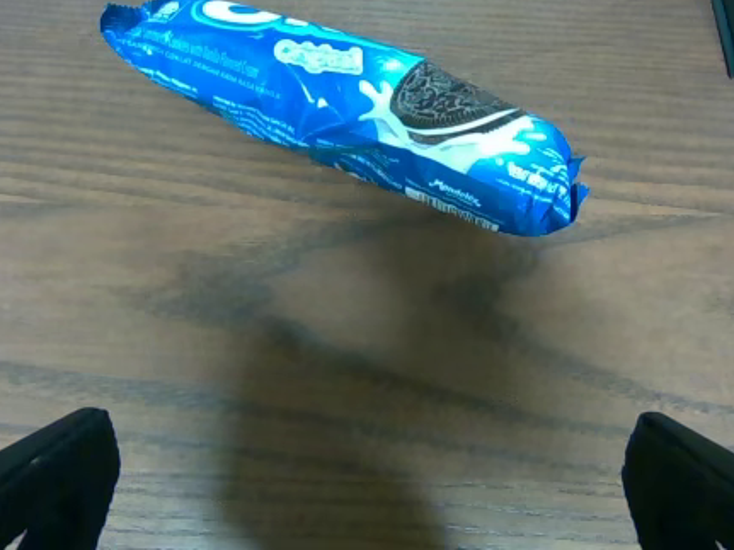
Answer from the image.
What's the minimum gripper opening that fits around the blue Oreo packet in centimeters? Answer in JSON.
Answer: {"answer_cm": 4.7}
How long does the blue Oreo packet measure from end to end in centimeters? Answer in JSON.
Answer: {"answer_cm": 18.3}
